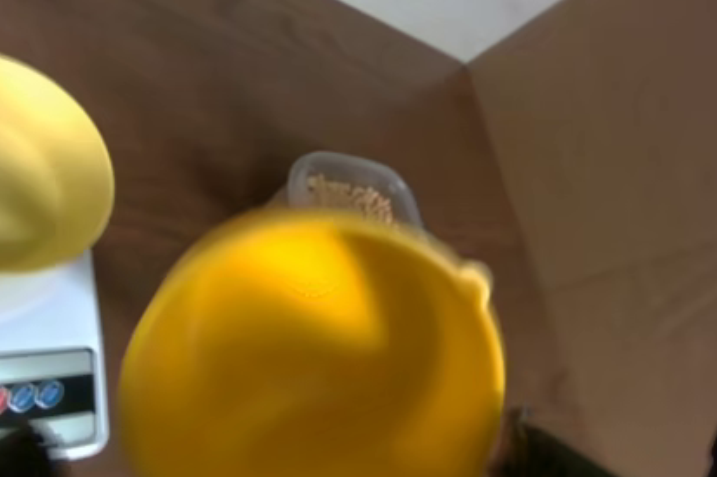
1. When the yellow scoop at column 315, row 380 is pulled away from the blue MODE button at column 52, row 389, which side of the yellow scoop at column 315, row 380 goes last, left or right? Return JSON.
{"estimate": "left"}
2. Spin the picture half a turn in its own plane. Which side of the yellow scoop at column 315, row 380 is the blue MODE button at column 52, row 389 on then, left or right? Return JSON.
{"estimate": "right"}
